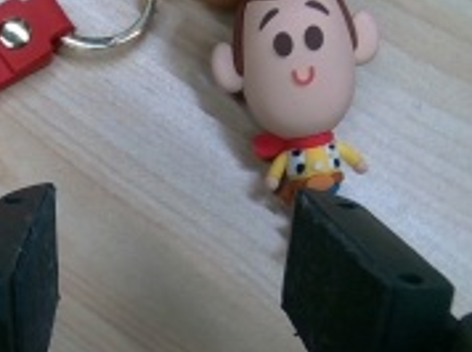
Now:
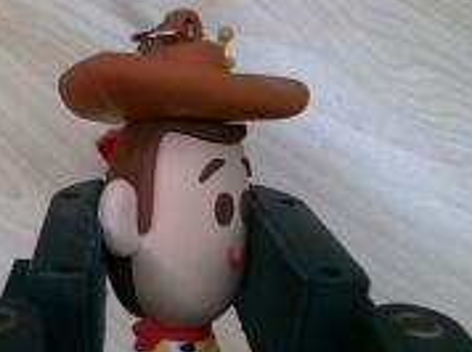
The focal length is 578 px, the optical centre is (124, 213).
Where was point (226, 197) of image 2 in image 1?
moved
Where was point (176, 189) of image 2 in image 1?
moved
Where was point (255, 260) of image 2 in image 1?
on the gripper
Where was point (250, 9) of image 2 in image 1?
out of view
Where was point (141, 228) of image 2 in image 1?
moved
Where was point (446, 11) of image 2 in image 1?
out of view
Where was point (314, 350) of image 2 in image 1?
on the gripper
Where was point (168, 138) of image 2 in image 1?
moved
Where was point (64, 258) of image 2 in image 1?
on the gripper
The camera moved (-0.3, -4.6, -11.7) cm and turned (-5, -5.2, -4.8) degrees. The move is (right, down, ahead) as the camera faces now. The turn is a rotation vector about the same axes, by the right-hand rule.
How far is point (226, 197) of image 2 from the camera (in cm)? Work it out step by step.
Same point in image 1: it moved, so can't triangulate
Estimated depth ≈ 9.4 cm
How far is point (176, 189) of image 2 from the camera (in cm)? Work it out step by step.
Same point in image 1: it moved, so can't triangulate
Estimated depth ≈ 9.2 cm
